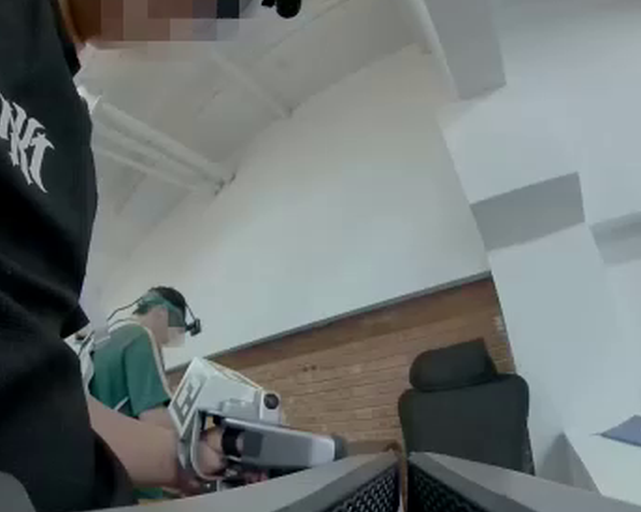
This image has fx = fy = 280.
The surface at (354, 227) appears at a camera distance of 142.7cm.
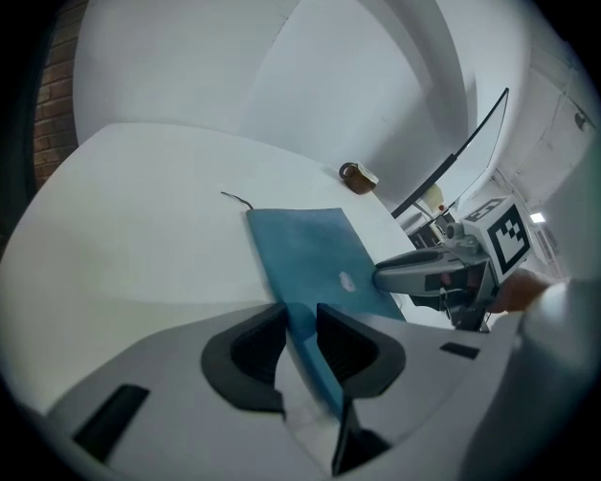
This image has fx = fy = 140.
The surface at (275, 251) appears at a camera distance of 13.9cm.
